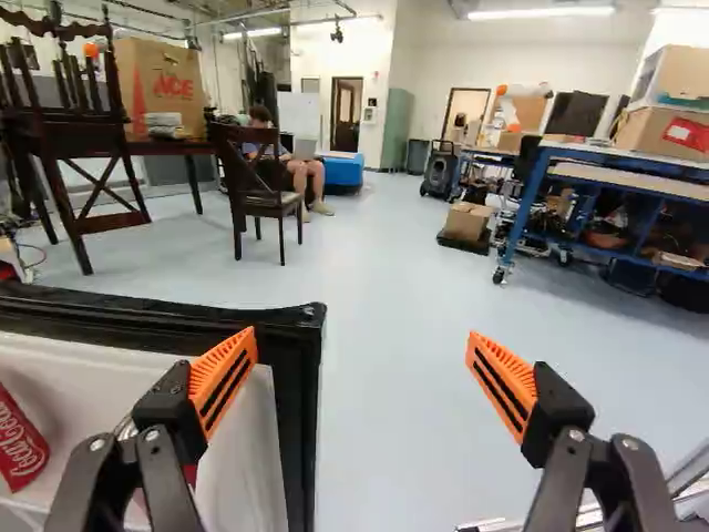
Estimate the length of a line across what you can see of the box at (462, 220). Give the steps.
True size ≈ 37.5 cm
Edge pixels: (448, 218), (485, 225)
Size in the image = √((485 - 448)² + (225 - 218)²) = 38 px
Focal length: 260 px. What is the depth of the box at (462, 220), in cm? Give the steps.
Distance from the camera = focal length × true size / size in the image = 260 × 37.5 / 38 = 256.6 cm
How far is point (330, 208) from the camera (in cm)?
332.3
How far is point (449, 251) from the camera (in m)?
2.609
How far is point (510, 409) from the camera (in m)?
0.131
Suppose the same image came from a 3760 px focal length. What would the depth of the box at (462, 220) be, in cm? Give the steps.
Distance from the camera = focal length × true size / size in the image = 3760 × 37.5 / 38 = 3710.5 cm
